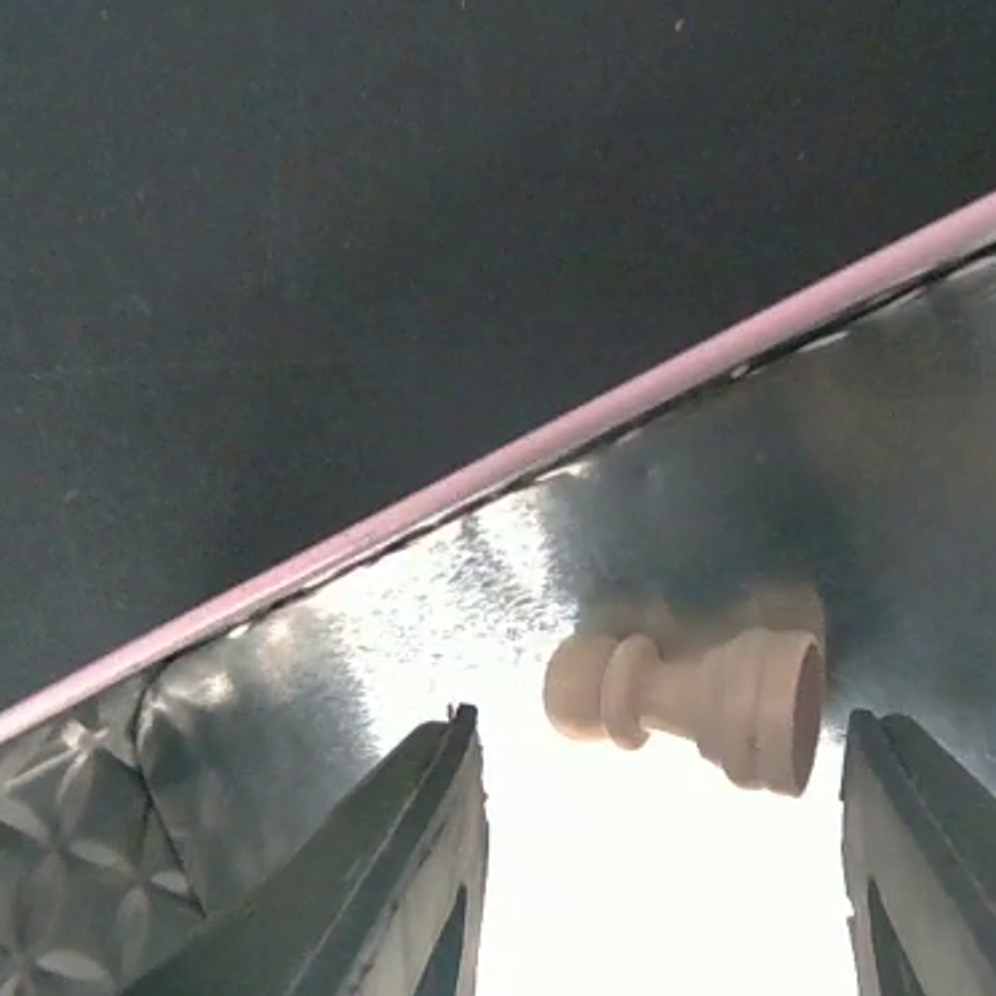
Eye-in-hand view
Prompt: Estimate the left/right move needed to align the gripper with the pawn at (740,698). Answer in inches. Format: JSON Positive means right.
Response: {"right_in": 0.3}

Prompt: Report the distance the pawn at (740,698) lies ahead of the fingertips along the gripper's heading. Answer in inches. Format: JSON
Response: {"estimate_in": 0.2}

